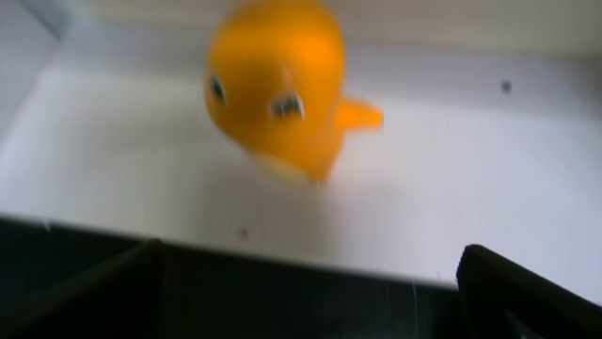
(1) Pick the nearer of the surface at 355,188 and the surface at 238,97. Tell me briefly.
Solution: The surface at 238,97, it seems.
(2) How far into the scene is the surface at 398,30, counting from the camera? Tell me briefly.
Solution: About 253mm from the camera.
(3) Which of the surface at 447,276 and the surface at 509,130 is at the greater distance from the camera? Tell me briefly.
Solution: Farther: the surface at 509,130
